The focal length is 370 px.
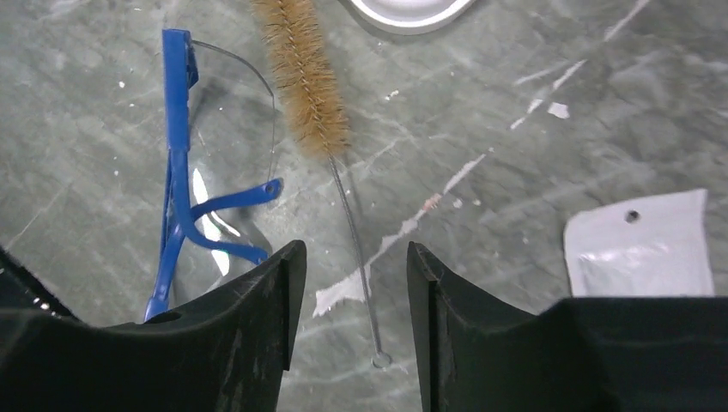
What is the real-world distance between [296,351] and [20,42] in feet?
0.688

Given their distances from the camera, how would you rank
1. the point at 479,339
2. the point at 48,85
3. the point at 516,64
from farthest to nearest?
the point at 48,85 > the point at 516,64 > the point at 479,339

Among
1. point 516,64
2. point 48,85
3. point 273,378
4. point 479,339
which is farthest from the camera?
point 48,85

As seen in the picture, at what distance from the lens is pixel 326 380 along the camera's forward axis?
19.6 cm

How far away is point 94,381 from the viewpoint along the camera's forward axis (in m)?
0.041

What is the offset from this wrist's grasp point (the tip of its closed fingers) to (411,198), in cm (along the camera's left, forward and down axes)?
(-2.5, 2.7, -2.1)

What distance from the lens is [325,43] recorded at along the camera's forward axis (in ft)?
0.557

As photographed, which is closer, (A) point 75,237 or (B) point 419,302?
(B) point 419,302

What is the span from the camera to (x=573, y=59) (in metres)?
0.160

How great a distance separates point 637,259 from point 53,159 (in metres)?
0.293

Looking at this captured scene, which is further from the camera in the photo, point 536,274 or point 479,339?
point 536,274

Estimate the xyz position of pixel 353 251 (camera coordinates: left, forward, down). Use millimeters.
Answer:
(9, 184, 23)

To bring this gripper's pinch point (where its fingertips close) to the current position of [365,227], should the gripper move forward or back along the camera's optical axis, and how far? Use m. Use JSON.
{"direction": "forward", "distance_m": 0.032}

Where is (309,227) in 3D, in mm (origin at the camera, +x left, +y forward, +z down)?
(30, 184, 12)

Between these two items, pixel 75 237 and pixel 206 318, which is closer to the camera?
pixel 206 318

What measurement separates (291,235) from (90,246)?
113 millimetres

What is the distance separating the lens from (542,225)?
0.172m

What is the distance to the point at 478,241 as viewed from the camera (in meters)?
0.176

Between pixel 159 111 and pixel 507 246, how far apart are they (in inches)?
7.17

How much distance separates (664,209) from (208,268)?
219 mm

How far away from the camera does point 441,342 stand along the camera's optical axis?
0.080m

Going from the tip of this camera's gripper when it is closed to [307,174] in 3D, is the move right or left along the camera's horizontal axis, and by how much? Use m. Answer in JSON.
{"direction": "left", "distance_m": 0.025}

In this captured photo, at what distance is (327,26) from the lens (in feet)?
0.553

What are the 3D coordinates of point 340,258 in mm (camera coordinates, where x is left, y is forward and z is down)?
(15, 185, 27)

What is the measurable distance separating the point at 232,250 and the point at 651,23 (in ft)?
0.684

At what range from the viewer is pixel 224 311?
0.080 metres

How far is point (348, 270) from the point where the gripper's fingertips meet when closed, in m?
0.039
